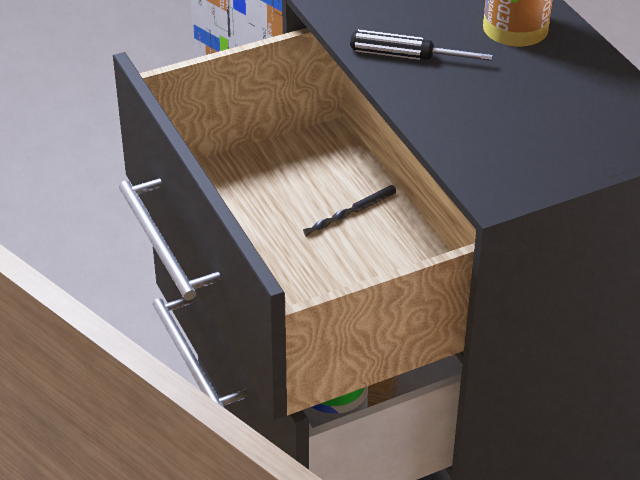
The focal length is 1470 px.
Q1. camera to the screwdriver at (403, 46) distance pls
Roughly is fine.
A1. ~1.3 m

Q2. camera to the point at (553, 237) distance pls
Roughly is fine.
A2. ~1.2 m

Q3. camera to the point at (457, 39) distance pls
Roughly is fine.
A3. ~1.3 m

Q4. camera to the point at (449, 58) distance pls
Roughly is fine.
A4. ~1.3 m

Q5. camera to the point at (247, 222) distance pls
Roughly is fine.
A5. ~1.4 m

Q6. camera to the point at (463, 320) distance pls
Roughly is fine.
A6. ~1.2 m

Q7. distance from the screwdriver at (403, 46) to the point at (553, 237)? Roughly is fine.
A7. ~0.2 m

